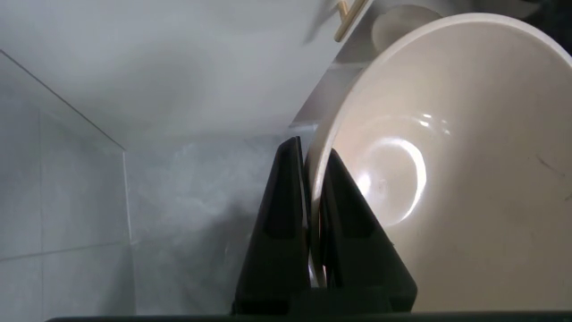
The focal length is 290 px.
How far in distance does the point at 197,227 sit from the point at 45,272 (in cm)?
41.3

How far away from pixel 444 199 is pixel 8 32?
385 mm

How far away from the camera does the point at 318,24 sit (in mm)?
346

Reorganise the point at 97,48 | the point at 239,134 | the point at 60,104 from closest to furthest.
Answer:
the point at 97,48 < the point at 60,104 < the point at 239,134

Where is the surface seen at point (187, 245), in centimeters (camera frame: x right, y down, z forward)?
(-26.7, 21.8, 78.1)

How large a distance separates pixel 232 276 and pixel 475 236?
2.437 ft

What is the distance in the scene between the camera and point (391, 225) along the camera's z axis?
0.166 meters

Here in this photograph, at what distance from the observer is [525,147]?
0.147m

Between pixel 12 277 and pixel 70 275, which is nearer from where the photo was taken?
pixel 12 277

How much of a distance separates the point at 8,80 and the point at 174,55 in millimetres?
186

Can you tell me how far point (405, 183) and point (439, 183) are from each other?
0.021 meters

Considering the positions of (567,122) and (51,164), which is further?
(51,164)

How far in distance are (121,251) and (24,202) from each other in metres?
0.358

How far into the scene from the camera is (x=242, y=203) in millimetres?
830

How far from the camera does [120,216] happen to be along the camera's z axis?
69.8cm

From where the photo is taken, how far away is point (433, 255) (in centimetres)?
16.1

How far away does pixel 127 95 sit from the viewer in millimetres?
428

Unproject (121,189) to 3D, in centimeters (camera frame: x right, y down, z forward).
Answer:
(-41.6, 6.2, 73.0)

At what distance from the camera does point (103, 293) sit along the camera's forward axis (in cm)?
55.7

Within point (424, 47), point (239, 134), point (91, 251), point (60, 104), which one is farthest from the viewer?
point (239, 134)

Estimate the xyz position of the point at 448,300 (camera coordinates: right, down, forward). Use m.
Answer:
(0.083, 0.070, 0.146)

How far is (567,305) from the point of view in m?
0.128

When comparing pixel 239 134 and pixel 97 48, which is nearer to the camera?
pixel 97 48
